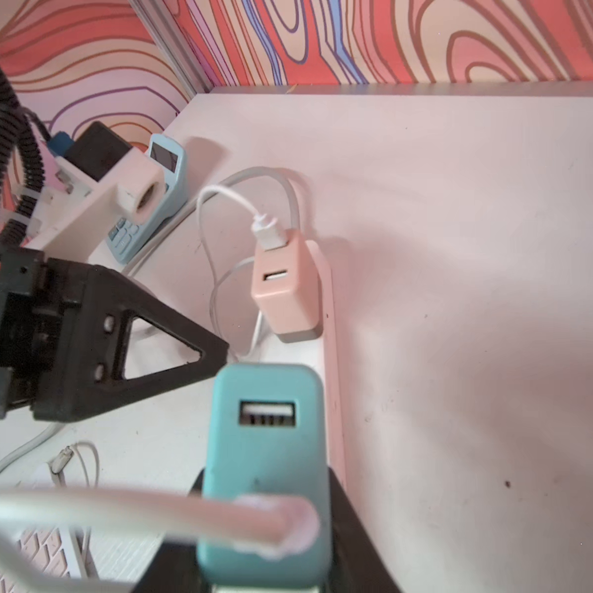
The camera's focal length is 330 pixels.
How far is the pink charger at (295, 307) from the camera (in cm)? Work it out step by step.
True span ≈ 5.3 cm
Endpoints: (270, 249), (309, 339)
Span in the image = √((309 - 270)² + (339 - 249)²) = 98 px
Distance = focal length · true span / span in the image = 330 · 5.3 / 98 = 17.8 cm
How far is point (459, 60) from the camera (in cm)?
28.8
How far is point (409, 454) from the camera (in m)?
0.160
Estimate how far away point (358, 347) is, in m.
0.201
